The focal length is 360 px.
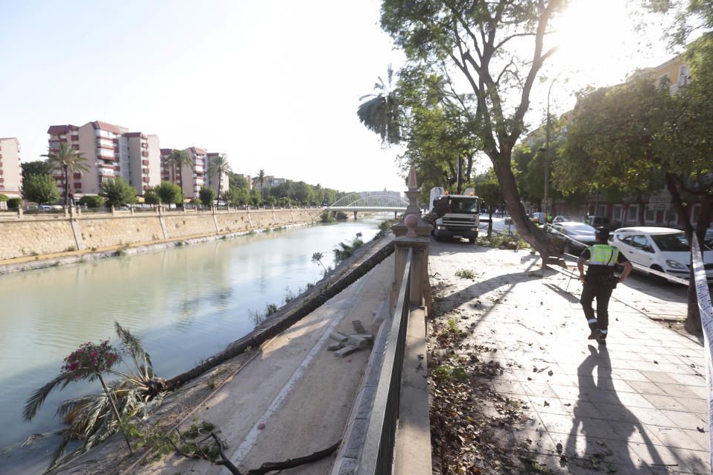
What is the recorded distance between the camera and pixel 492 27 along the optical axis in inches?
386

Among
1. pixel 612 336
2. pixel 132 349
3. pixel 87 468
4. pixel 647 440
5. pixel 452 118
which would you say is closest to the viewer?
pixel 647 440

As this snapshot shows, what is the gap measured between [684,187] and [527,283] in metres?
4.12

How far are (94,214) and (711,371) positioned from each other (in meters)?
36.0

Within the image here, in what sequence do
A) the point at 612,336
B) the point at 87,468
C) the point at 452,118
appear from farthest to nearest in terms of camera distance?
the point at 452,118, the point at 612,336, the point at 87,468

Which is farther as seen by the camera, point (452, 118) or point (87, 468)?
point (452, 118)

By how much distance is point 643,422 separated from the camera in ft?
10.8

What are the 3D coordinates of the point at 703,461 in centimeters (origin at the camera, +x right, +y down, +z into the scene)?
(273, 177, 279)

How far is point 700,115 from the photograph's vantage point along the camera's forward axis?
5.06 meters

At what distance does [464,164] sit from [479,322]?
26.6 meters

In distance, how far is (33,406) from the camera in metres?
5.84

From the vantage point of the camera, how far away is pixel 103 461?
479 centimetres

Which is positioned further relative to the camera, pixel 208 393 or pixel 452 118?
pixel 452 118

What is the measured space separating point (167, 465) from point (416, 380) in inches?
131

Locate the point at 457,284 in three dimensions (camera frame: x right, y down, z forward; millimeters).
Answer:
(2655, 1223, 9310)

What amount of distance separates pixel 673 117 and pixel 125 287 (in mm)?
21740

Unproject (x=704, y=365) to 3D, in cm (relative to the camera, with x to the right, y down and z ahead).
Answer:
(445, 164, 456)

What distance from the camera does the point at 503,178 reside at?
9948 mm

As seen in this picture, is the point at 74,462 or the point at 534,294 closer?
the point at 74,462

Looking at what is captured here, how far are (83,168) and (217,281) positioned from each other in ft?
112

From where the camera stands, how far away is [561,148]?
7369mm

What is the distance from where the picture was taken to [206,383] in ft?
20.8

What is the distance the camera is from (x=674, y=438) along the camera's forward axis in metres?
3.07
